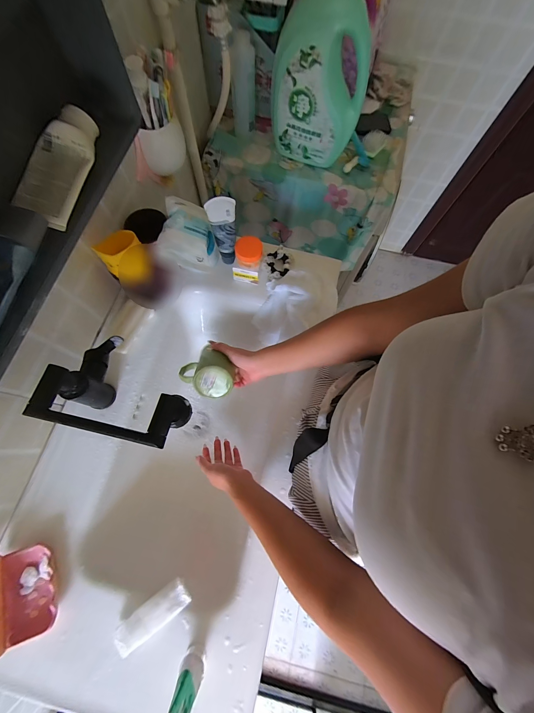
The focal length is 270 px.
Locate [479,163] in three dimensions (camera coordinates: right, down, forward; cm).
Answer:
(89.6, -81.2, 116.6)

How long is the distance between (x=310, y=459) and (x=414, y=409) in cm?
23.5

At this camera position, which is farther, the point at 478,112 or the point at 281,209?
the point at 478,112

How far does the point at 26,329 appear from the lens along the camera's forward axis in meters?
0.324

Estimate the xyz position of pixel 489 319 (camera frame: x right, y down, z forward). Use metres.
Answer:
(0.145, -0.024, 0.179)

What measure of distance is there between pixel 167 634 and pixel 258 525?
11.87 inches

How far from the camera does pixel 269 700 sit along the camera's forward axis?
3.461 ft

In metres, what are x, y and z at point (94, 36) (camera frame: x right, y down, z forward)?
(-0.215, -0.398, 0.344)

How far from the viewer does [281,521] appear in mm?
390

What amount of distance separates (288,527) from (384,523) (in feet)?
0.746

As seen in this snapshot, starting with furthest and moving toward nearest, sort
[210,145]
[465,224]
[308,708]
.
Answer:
[465,224] → [308,708] → [210,145]

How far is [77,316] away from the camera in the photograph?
51.8cm

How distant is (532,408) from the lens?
15.2 centimetres

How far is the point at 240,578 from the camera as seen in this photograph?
0.467m

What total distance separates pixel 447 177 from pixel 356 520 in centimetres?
158.4

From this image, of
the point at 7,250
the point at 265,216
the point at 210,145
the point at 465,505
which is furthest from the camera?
the point at 265,216

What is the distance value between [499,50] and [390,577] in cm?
144.1

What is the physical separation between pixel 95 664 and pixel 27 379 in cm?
45.9

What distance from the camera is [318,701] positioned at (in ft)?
3.549

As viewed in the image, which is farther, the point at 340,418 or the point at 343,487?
the point at 340,418

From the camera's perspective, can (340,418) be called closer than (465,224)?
Yes

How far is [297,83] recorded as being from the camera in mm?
636

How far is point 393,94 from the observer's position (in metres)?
0.876
